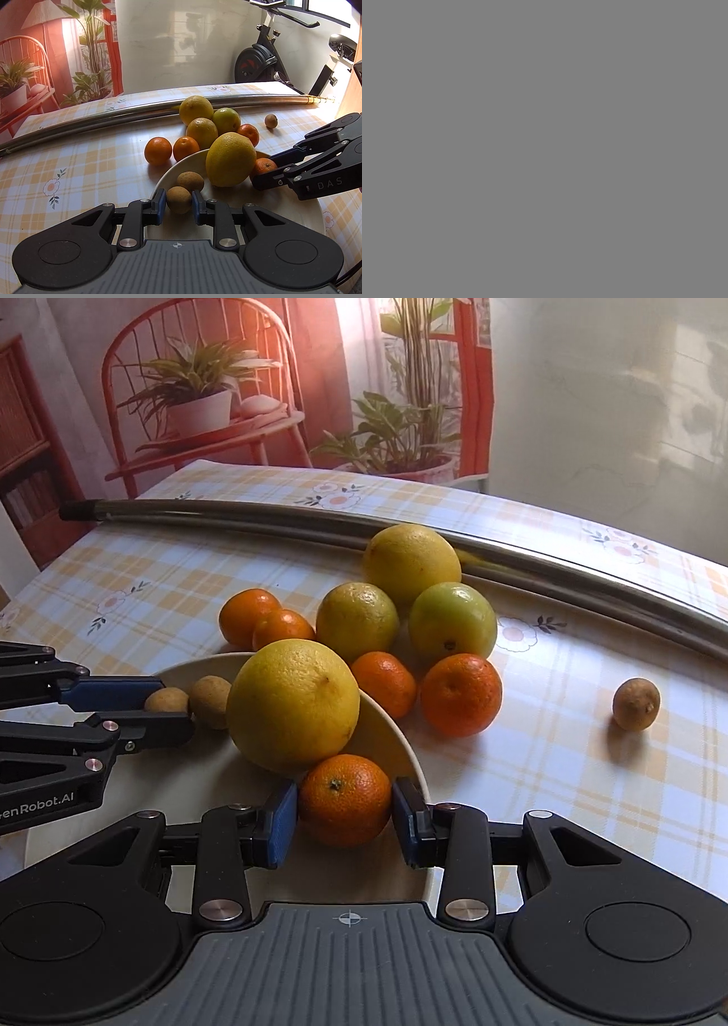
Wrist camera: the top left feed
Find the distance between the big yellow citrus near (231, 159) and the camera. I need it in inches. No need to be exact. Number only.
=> 7
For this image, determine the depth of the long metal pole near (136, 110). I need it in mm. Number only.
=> 289
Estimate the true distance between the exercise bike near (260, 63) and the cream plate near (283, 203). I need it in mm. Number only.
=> 1196
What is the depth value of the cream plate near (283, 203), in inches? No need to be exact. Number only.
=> 7
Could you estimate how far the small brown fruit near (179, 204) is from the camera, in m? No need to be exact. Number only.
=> 0.14
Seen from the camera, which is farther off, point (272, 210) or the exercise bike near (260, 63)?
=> exercise bike near (260, 63)
